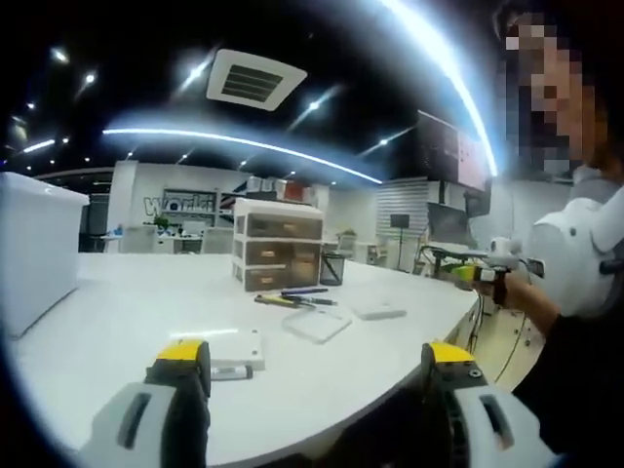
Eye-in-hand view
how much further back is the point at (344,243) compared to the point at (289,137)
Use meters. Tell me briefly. By about 0.86 m.
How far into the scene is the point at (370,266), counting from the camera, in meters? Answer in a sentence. Its depth is about 1.14 m.
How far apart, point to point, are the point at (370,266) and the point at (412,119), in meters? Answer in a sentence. That's roughly 2.58 m.
